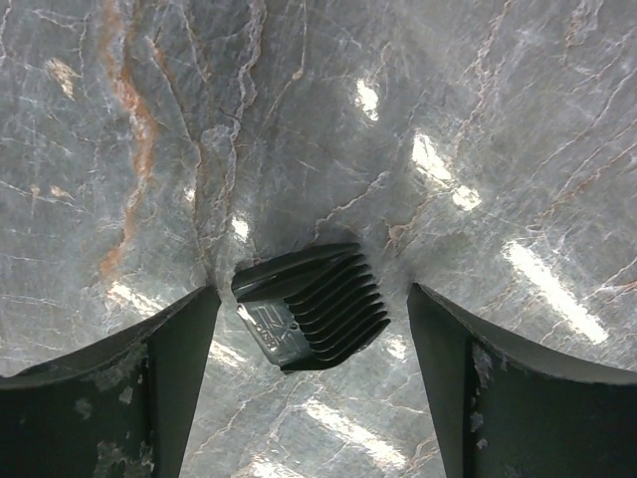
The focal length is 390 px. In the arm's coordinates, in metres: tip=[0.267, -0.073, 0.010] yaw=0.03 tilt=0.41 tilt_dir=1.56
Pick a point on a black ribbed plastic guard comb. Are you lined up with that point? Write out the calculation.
Black ribbed plastic guard comb: pixel (311, 306)
Where the gripper would land: (311, 294)
Error right in the picture ≈ -0.001 m
Error up in the picture ≈ 0.002 m
Picture right, in the arm's axes = (cos(yaw), sin(yaw)) = (cos(0.03), sin(0.03)) = (1.000, 0.030)
Picture up, in the arm's axes = (-sin(yaw), cos(yaw)) = (-0.030, 1.000)
Move = error right × picture right + error up × picture up = -0.001 × (1.000, 0.030) + 0.002 × (-0.030, 1.000) = (-0.001, 0.002) m
New position = tip + move = (0.267, -0.073) + (-0.001, 0.002) = (0.266, -0.071) m
Distance to move = √((-0.001)² + 0.002²) = 0.002 m
Lined up (within 0.02 m)? 0.002 < 0.02, so yes
